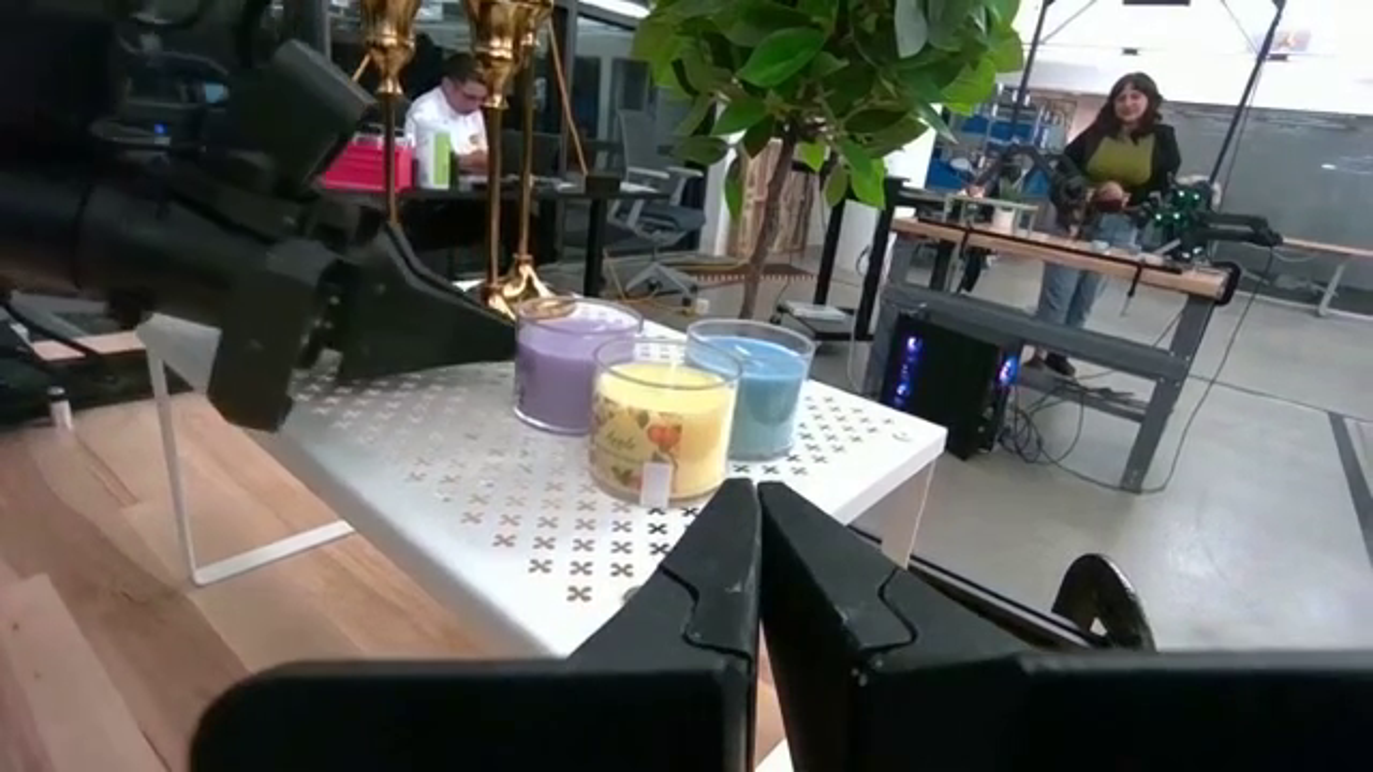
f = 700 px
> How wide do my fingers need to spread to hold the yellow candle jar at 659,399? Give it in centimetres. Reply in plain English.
The yellow candle jar at 659,399 has a width of 4.5 cm.
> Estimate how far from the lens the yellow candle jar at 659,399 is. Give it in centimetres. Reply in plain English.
The camera is separated from the yellow candle jar at 659,399 by 21.7 cm.
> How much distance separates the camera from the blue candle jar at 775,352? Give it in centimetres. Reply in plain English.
In camera coordinates, the blue candle jar at 775,352 has a depth of 27.5 cm.
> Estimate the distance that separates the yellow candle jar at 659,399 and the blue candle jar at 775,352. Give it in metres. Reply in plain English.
The actual distance between the yellow candle jar at 659,399 and the blue candle jar at 775,352 is close to 0.074 m.
